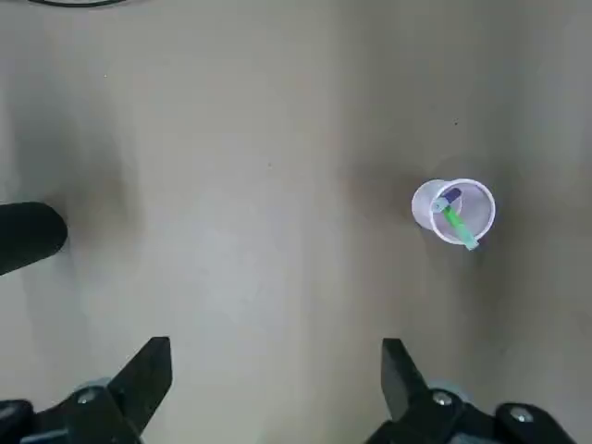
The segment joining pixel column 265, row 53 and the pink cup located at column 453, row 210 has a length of 369 millimeters.
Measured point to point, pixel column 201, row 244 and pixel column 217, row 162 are 139 millimeters apart.
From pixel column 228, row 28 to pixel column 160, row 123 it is 180 millimeters.
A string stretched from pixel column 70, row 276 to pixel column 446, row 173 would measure 653 millimeters.
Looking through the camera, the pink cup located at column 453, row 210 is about 519 millimeters away.
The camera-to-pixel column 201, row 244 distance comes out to 600 millimeters.
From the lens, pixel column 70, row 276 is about 611 millimeters away.
